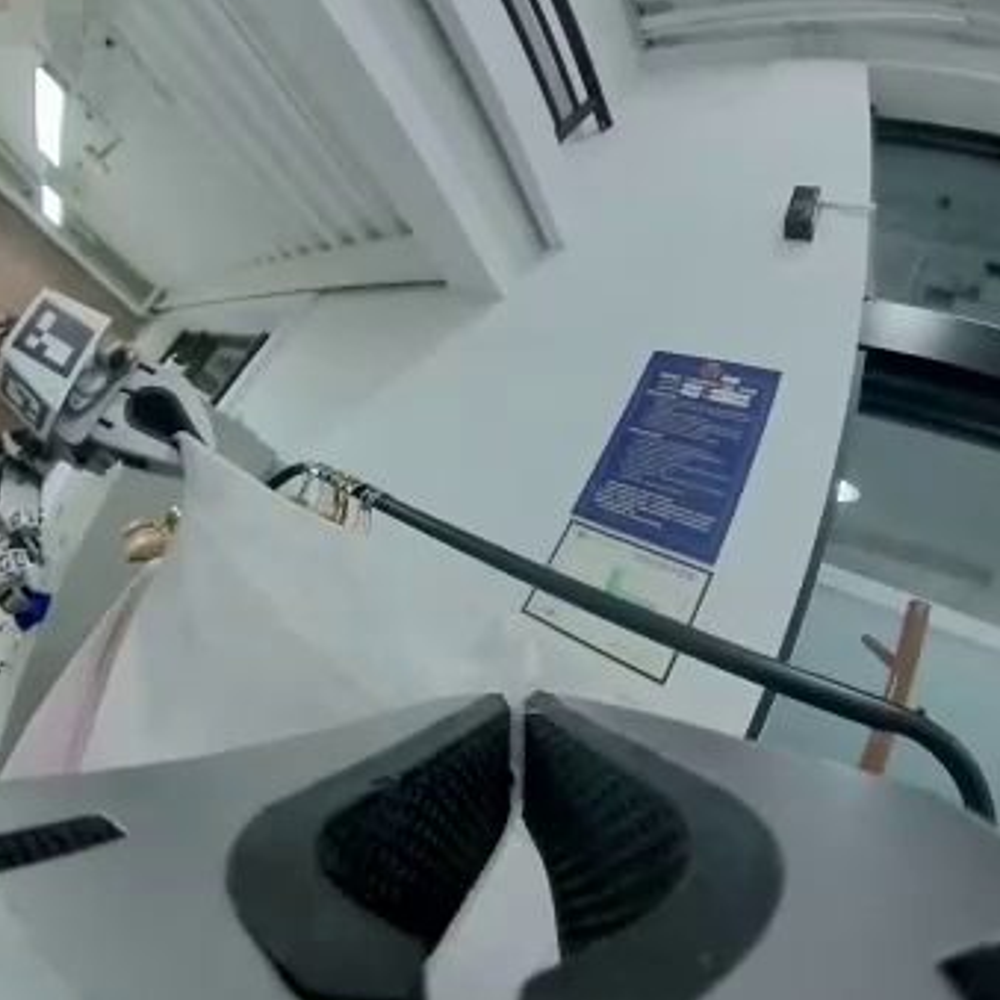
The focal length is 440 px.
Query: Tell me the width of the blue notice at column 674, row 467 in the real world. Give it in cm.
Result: Somewhere near 27.9 cm.
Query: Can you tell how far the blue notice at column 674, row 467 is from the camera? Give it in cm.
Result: Looks like 84.9 cm.
